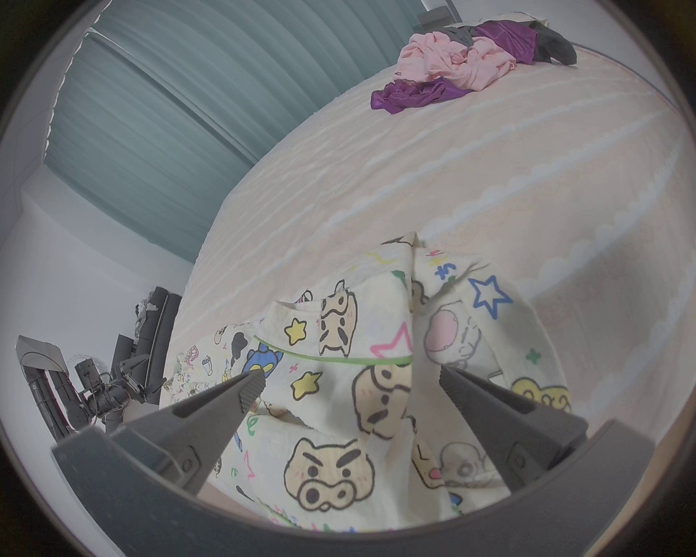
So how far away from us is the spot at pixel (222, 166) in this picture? Approx. 1252mm
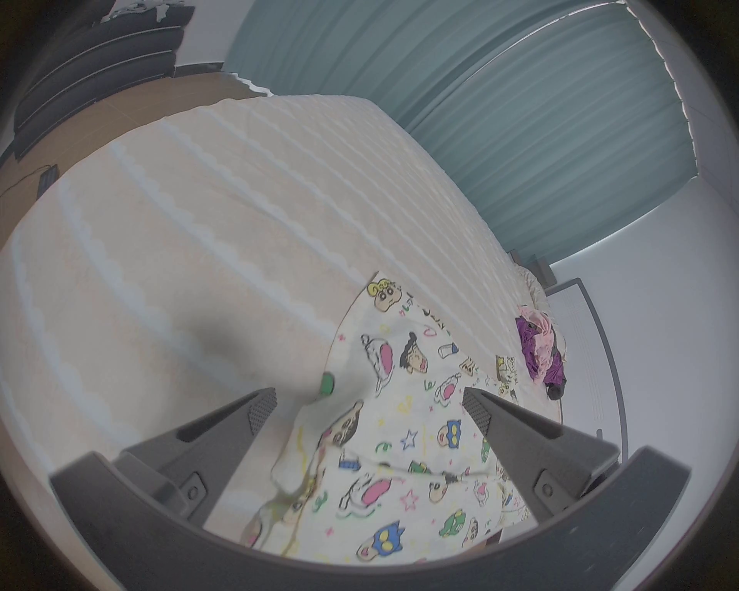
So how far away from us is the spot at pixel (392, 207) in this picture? Approx. 367mm
